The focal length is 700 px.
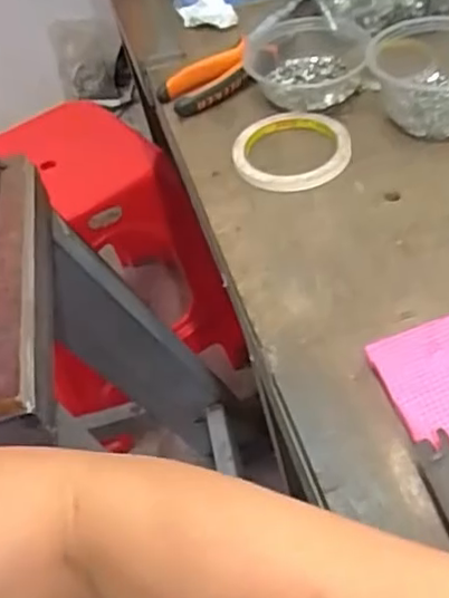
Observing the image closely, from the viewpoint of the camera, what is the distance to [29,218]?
654 mm

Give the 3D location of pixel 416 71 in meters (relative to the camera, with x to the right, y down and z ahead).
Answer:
(0.173, -0.206, 0.612)

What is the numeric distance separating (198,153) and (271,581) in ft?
1.29

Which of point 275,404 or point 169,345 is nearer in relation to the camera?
point 275,404

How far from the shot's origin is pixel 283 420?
0.43m

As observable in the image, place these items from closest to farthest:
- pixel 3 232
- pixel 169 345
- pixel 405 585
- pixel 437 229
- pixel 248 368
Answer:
pixel 405 585 < pixel 437 229 < pixel 3 232 < pixel 169 345 < pixel 248 368

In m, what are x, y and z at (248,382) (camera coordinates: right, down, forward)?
(0.047, 0.153, 1.313)

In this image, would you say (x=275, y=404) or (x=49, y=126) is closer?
(x=275, y=404)

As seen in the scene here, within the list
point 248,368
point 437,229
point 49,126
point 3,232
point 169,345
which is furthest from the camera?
point 248,368

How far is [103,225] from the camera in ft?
3.42

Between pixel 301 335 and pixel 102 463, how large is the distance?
17.1cm

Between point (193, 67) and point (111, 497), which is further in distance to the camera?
point (193, 67)

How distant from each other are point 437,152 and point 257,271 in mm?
188

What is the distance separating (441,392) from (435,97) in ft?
0.96

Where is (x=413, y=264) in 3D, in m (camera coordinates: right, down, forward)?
(0.133, -0.024, 0.481)

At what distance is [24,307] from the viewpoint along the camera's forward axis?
23.14 inches

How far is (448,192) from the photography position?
1.704 feet

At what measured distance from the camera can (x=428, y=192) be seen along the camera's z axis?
52.2cm

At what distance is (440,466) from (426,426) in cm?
3.1

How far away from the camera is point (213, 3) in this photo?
0.72 m

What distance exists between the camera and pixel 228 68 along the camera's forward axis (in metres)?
0.64

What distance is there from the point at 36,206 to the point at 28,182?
0.085 ft

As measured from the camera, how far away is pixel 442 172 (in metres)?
0.54
